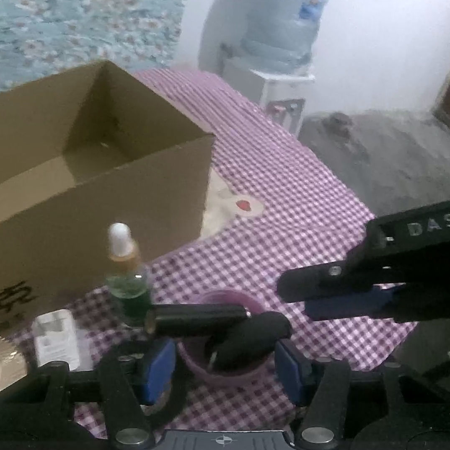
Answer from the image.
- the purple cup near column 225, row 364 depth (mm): 198
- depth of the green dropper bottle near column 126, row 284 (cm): 19
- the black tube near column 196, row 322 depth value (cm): 20
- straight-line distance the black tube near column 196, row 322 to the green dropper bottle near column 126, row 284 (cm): 5
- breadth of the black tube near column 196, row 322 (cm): 2
